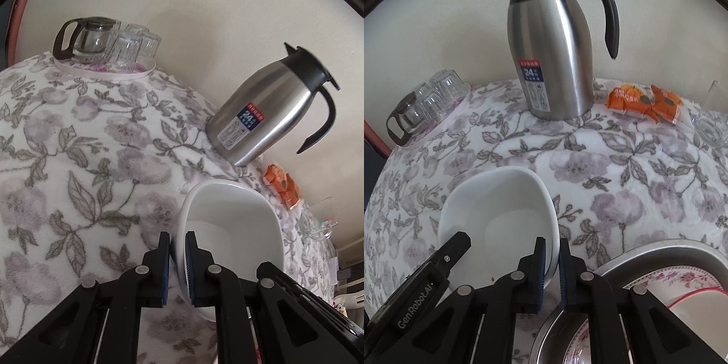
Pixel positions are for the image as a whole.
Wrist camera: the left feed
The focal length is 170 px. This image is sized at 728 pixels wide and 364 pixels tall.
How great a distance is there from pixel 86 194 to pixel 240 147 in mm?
263

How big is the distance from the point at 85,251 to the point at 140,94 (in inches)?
11.52

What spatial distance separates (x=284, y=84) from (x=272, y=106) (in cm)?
4.6

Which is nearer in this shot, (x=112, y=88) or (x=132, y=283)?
(x=132, y=283)

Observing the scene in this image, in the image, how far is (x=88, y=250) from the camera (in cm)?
14.2

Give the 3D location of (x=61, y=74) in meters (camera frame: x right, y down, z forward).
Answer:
(-0.236, -0.223, 0.230)

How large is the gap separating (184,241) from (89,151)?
162mm

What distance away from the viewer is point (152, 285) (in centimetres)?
6.7

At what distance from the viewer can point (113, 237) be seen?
6.38 inches

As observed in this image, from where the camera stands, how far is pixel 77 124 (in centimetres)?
20.3

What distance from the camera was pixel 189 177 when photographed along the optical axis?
9.28 inches

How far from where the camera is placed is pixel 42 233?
0.402 ft

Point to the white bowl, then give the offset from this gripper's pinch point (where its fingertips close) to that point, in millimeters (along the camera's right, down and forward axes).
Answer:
(231, 224), offset (59, 2, 46)

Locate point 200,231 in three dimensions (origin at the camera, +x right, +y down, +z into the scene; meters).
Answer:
(0.020, 0.051, 0.171)

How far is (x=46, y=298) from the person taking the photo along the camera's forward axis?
3.69 inches

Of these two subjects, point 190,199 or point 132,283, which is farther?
point 190,199

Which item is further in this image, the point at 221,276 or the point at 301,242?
the point at 301,242

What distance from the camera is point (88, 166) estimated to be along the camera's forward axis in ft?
0.583
